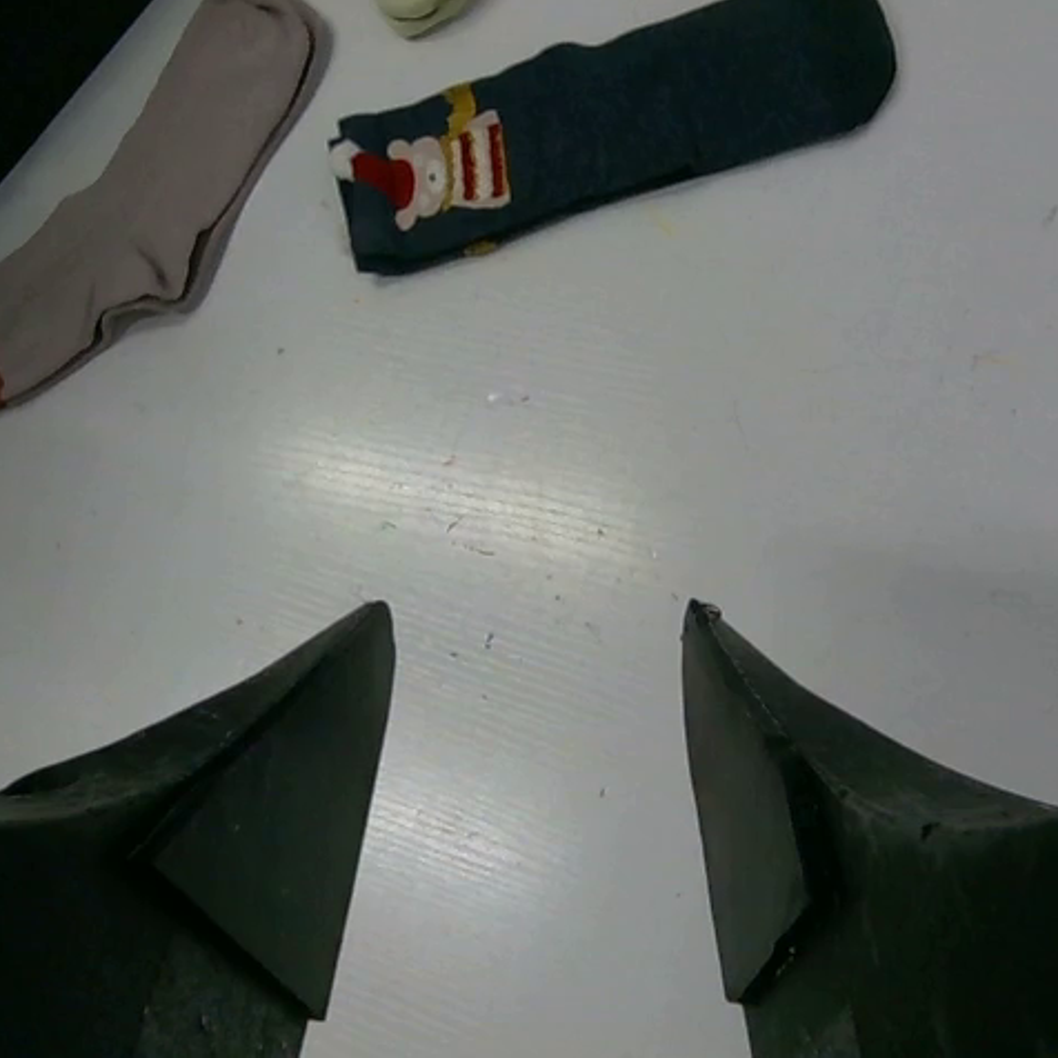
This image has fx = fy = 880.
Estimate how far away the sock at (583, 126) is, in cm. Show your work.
True size ≈ 24.2 cm
Endpoints: (344, 204), (888, 29)
Size in the image = √((888 − 344)² + (204 − 29)²) = 571 px
Distance from the camera = focal length × true size / size in the image = 880 × 24.2 / 571 = 37.3 cm
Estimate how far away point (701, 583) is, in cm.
34.1
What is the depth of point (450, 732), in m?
0.353
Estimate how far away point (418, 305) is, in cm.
39.4
